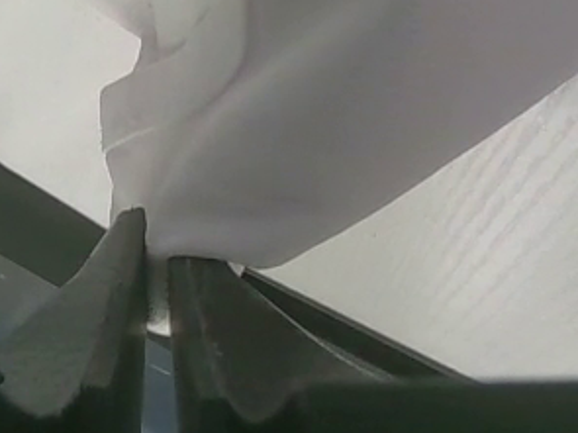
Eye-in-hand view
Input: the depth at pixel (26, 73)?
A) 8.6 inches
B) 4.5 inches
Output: A)
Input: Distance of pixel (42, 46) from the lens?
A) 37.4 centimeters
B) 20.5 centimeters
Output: B)
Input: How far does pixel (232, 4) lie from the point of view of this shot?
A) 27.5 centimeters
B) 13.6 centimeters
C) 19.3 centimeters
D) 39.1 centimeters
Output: B)
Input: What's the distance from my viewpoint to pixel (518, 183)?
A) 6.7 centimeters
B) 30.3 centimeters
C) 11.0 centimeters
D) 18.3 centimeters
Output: D)
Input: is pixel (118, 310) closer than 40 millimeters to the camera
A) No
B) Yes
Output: A)
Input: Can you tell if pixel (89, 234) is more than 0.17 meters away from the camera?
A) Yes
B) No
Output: A)
